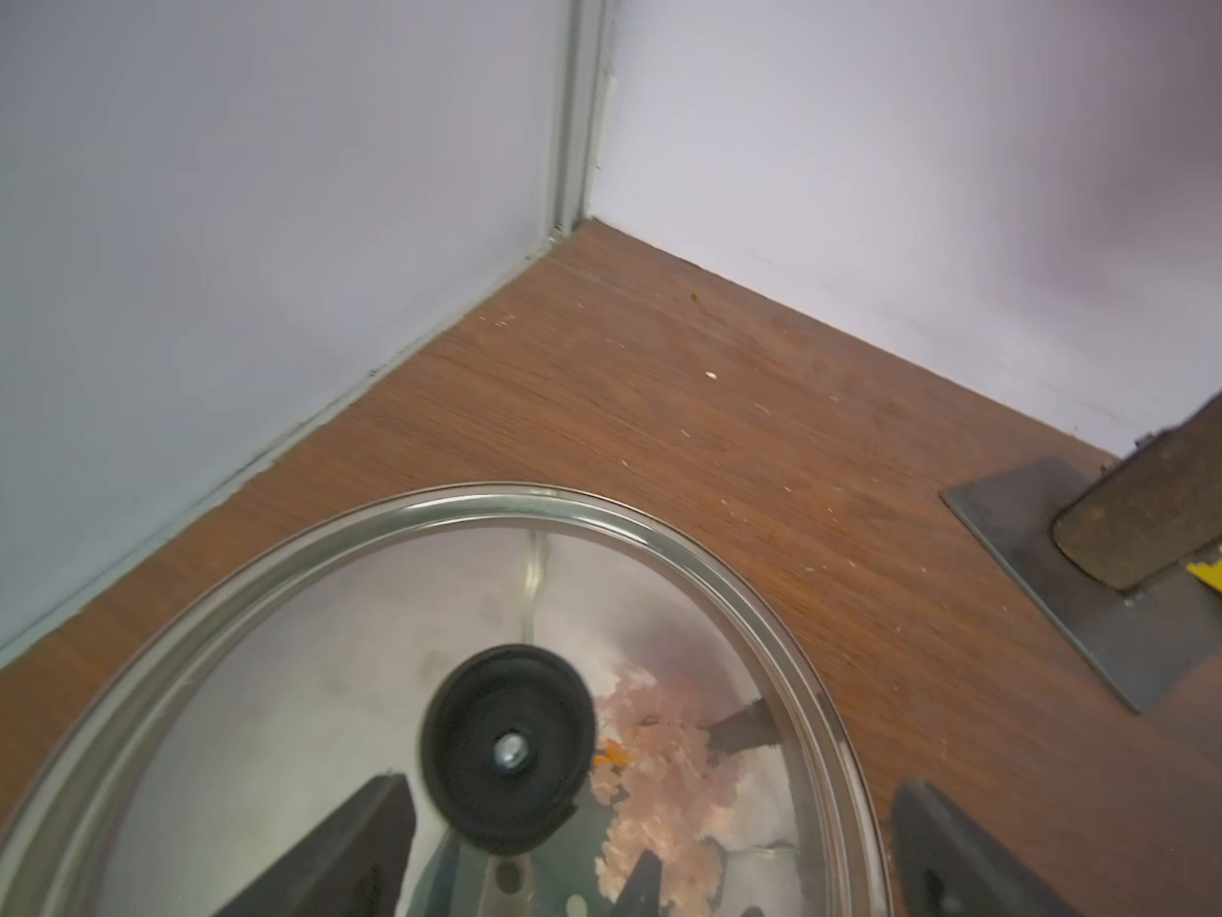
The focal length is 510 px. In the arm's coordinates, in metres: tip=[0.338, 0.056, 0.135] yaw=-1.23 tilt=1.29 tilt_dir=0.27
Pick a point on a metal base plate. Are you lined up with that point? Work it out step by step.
Metal base plate: at (1146, 635)
Going straight down, the gripper lands at: (556, 907)
Offset right in the image ≈ 0.357 m
Offset up in the image ≈ 0.140 m
Image right, in the arm's axes = (cos(yaw), sin(yaw)) = (cos(-1.23), sin(-1.23)) = (0.334, -0.942)
Image up, in the arm's axes = (-sin(yaw), cos(yaw)) = (0.942, 0.334)
Move = offset right * image right + offset up * image up = 0.357 * (0.334, -0.942) + 0.140 * (0.942, 0.334) = (0.251, -0.290) m
Target = tip + move = (0.338, 0.056) + (0.251, -0.290) = (0.589, -0.234) m
Distance to move = sqrt(0.251^2 + (-0.290)^2) = 0.384 m
Lined up (within 0.02 m)? 0.384 >= 0.02, so no
